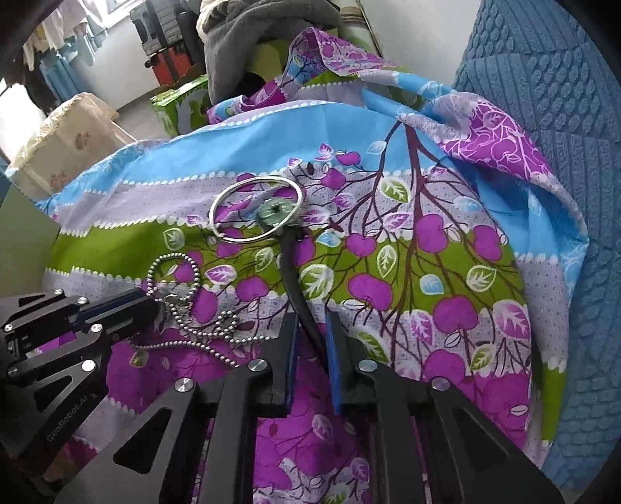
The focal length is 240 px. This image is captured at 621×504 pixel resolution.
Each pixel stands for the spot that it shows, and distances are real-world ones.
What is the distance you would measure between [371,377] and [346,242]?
0.09 m

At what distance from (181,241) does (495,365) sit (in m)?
0.20

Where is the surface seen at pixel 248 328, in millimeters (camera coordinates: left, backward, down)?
(33, -126, 39)

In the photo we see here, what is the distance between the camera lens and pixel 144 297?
12.0 cm

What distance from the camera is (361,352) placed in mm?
90

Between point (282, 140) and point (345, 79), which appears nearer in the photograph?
point (282, 140)

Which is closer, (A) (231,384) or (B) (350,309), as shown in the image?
(A) (231,384)

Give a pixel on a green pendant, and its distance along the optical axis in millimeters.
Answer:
[276, 211], 153 millimeters

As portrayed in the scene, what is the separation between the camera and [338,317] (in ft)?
0.38

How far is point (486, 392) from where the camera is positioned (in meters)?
0.08

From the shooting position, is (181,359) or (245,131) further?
(245,131)

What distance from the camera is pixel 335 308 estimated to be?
124 millimetres

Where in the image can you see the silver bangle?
[256,209]

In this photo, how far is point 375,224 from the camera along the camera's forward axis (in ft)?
0.47

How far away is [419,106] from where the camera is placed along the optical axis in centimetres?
18.0

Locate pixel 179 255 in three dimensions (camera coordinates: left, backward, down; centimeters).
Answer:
(8.9, -14.9, -0.2)

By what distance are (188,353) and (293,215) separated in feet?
0.35

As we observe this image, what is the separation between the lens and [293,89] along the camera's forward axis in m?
0.31

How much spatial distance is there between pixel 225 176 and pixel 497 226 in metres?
0.20
